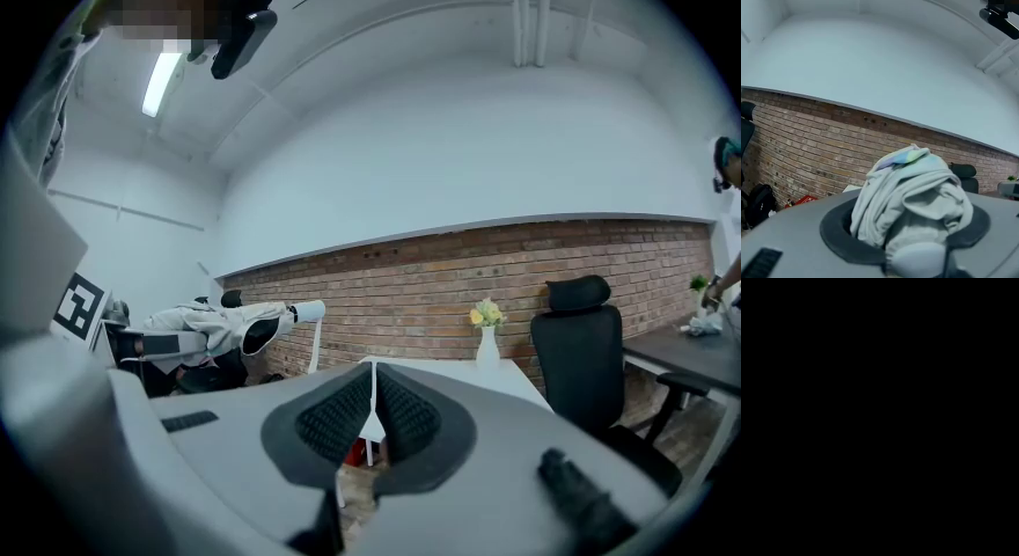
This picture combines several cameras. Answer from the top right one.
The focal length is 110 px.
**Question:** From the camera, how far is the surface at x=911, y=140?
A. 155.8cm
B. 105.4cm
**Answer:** B. 105.4cm

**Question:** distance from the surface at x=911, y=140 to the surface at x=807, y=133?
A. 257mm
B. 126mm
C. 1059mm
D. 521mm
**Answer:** C. 1059mm

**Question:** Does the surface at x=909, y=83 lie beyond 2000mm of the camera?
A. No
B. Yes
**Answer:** A. No

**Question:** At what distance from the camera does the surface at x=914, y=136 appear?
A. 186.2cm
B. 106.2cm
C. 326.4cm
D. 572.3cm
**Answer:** B. 106.2cm

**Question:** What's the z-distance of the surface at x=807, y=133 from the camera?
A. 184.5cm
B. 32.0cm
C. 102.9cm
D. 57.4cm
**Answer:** C. 102.9cm

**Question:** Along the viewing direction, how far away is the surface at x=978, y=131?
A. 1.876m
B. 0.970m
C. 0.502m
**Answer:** B. 0.970m

